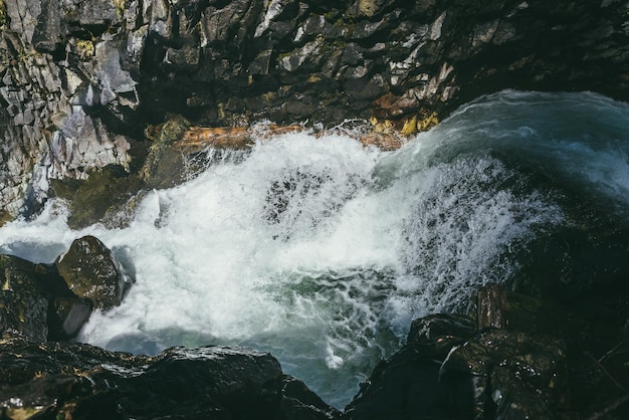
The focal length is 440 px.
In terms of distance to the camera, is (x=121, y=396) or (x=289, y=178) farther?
(x=289, y=178)

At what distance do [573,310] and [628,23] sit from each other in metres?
9.64

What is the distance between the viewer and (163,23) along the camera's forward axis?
1234 cm

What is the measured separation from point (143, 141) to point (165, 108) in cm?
149

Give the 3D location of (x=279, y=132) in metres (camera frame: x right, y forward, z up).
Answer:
(-1.14, 14.59, 2.56)

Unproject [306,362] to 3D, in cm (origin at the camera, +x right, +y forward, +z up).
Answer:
(-15, 912, -313)

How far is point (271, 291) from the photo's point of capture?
11086mm

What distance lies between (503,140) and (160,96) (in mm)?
10456

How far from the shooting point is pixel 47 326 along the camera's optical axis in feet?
33.0

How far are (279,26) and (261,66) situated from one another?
1.33 meters

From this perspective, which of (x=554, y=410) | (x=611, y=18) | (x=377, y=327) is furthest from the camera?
(x=611, y=18)

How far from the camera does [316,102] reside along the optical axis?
46.8 ft

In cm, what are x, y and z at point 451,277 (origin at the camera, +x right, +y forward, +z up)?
(295, 957, -146)

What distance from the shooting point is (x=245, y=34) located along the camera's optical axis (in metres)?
12.7

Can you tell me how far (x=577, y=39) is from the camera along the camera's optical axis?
42.7ft

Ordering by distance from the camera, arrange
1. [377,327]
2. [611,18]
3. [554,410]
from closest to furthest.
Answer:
1. [554,410]
2. [377,327]
3. [611,18]

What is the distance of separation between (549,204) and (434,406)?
5.84m

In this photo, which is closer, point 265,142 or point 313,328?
point 313,328

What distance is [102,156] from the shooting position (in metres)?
15.1

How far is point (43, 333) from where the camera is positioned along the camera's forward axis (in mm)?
9789

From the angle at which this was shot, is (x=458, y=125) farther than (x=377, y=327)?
Yes

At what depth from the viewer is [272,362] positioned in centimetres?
602

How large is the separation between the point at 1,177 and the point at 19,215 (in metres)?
1.59
